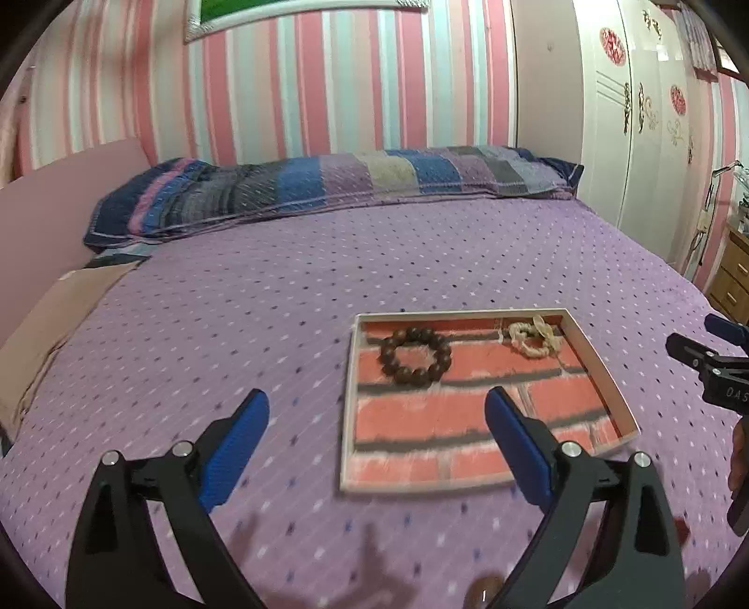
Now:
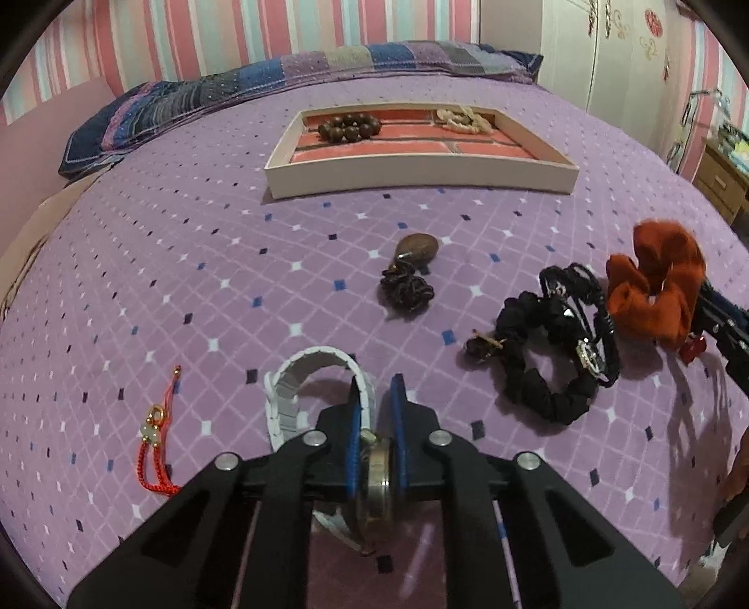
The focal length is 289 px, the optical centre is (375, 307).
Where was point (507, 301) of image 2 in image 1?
out of view
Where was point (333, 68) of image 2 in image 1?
[376, 188]
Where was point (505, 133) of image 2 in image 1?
[572, 344]
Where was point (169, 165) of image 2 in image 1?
[201, 325]
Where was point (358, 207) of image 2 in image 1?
[439, 525]
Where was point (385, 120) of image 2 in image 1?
[451, 330]
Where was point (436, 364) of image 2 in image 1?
out of view
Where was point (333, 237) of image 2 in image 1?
[417, 569]
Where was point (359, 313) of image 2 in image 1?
out of view
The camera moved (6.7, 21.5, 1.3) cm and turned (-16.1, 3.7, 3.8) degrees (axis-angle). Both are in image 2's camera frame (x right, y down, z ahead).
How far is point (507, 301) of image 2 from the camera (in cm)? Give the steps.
In image 1: out of view, so can't triangulate
Depth by eye ≈ 14.2 cm
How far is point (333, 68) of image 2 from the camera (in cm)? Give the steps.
In image 1: (376, 188)
Lens distortion: too large to triangulate
Depth by eye ≈ 76.8 cm
